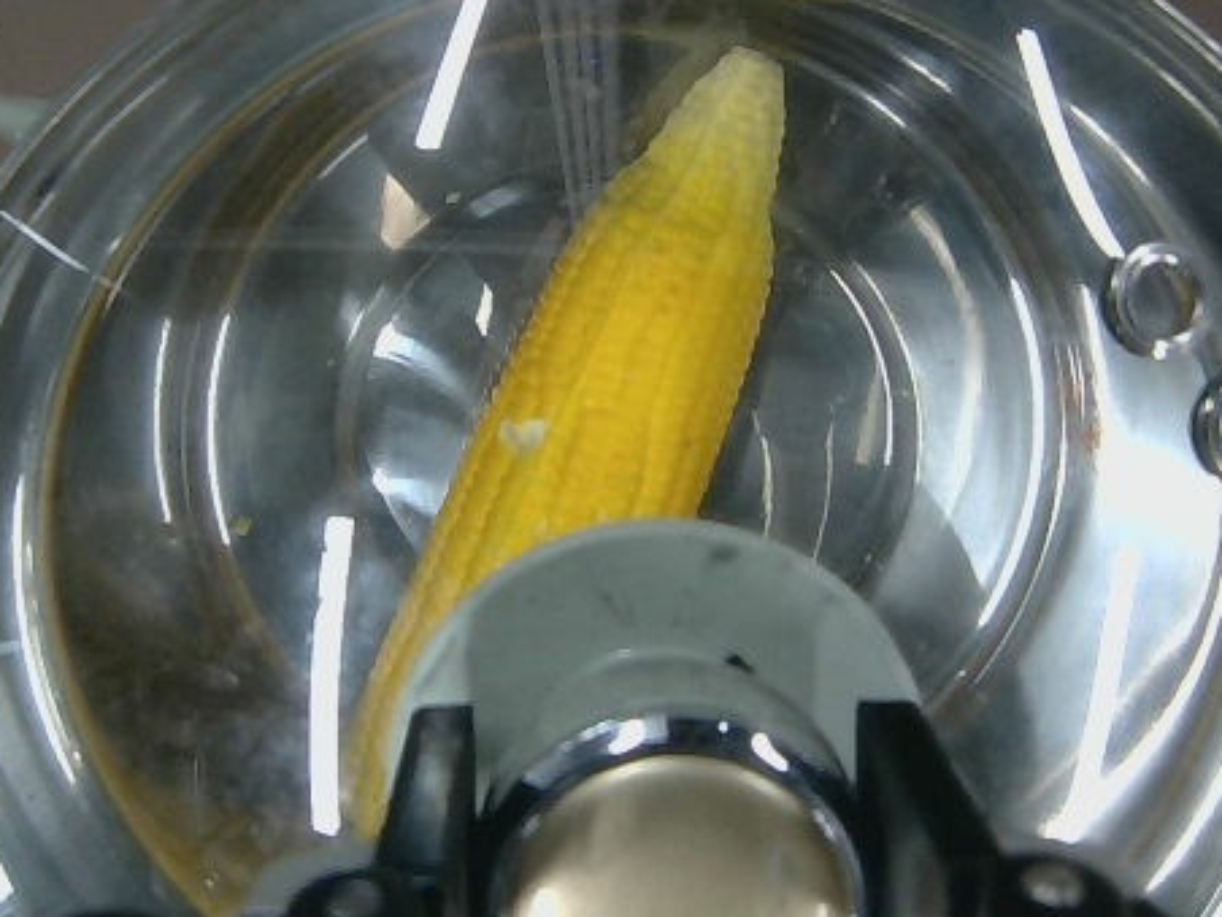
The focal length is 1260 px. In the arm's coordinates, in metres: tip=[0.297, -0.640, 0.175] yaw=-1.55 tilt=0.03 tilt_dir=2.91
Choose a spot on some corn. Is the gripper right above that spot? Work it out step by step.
Corn: pixel (604, 426)
Spot straight below the gripper: (663, 772)
Offset right in the image ≈ -0.005 m
Offset up in the image ≈ 0.026 m
Image right, in the arm's axes = (cos(yaw), sin(yaw)) = (cos(-1.55), sin(-1.55)) = (0.021, -1.000)
Image up, in the arm's axes = (-sin(yaw), cos(yaw)) = (1.000, 0.021)
Move = offset right * image right + offset up * image up = -0.005 * (0.021, -1.000) + 0.026 * (1.000, 0.021) = (0.026, 0.006) m
Goal = tip + move = (0.297, -0.640) + (0.026, 0.006) = (0.323, -0.634) m
Distance to move = sqrt(0.026^2 + 0.006^2) = 0.027 m
Lined up (within 0.02 m)? 0.027 >= 0.02, so no
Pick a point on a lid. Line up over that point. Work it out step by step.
Lid: pixel (1085, 401)
Spot straight below the gripper: (663, 772)
Offset right in the image ≈ 0.092 m
Offset up in the image ≈ 0.026 m
Image right, in the arm's axes = (cos(yaw), sin(yaw)) = (cos(-1.55), sin(-1.55)) = (0.021, -1.000)
Image up, in the arm's axes = (-sin(yaw), cos(yaw)) = (1.000, 0.021)
Move = offset right * image right + offset up * image up = 0.092 * (0.021, -1.000) + 0.026 * (1.000, 0.021) = (0.028, -0.091) m
Goal = tip + move = (0.297, -0.640) + (0.028, -0.091) = (0.325, -0.731) m
Distance to move = sqrt(0.028^2 + (-0.091)^2) = 0.095 m
Lined up already (within 0.02 m)? 0.095 >= 0.02, so no
